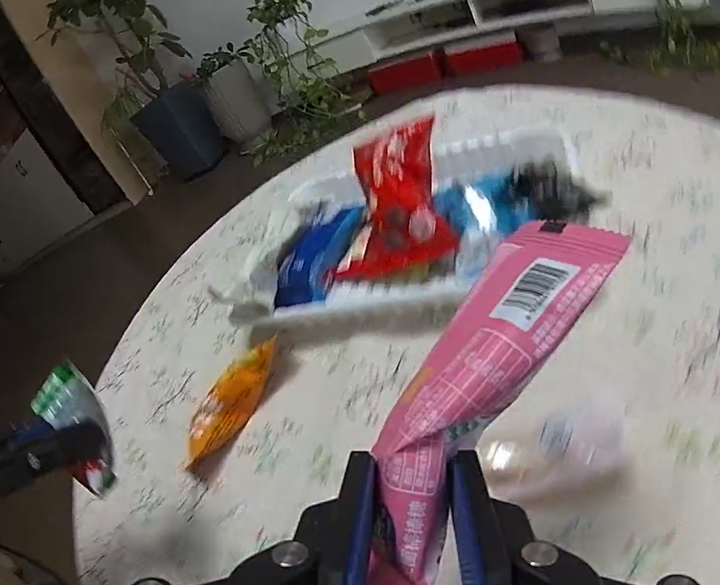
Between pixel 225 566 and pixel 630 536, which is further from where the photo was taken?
pixel 225 566

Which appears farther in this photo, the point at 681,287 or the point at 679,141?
the point at 679,141

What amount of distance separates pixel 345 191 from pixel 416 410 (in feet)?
1.23

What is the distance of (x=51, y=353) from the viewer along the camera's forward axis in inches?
77.59

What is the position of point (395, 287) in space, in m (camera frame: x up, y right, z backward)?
(0.004, 0.025, -0.339)

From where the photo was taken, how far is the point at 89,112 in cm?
249.5

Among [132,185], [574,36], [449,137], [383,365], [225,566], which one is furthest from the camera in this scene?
[132,185]

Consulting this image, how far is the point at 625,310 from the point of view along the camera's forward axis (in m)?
0.24

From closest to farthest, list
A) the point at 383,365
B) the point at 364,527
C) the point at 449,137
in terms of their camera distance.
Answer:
the point at 364,527 < the point at 383,365 < the point at 449,137

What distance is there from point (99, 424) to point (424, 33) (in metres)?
2.18

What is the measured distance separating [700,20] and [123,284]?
276.8 centimetres

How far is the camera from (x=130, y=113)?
241.9 centimetres

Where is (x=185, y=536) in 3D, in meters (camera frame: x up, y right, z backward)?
(-0.152, -0.116, -0.260)

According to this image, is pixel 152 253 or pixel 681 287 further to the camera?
pixel 152 253

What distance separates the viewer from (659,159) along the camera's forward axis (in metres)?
0.32

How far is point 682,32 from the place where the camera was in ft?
4.37

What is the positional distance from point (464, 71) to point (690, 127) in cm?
182.5

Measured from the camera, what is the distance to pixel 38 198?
3.03 meters

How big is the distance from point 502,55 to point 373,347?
6.459 ft

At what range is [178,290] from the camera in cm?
50.9

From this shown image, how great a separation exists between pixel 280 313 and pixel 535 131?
0.855 ft

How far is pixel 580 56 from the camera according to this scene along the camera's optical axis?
169.2 centimetres

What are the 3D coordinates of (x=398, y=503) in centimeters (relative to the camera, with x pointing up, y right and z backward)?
(-4.7, 0.8, -9.7)
